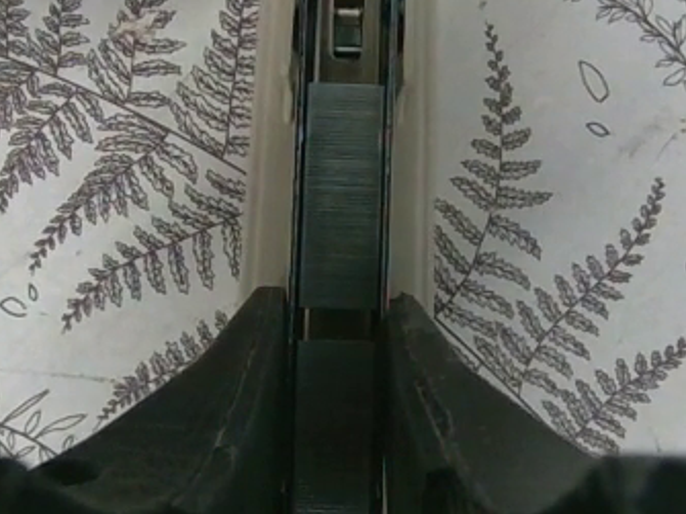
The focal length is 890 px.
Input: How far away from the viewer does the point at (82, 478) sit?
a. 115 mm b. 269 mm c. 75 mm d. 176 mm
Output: c
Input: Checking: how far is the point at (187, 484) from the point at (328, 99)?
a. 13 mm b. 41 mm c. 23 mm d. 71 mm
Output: d
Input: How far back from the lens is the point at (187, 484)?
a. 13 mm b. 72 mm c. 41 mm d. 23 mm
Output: b
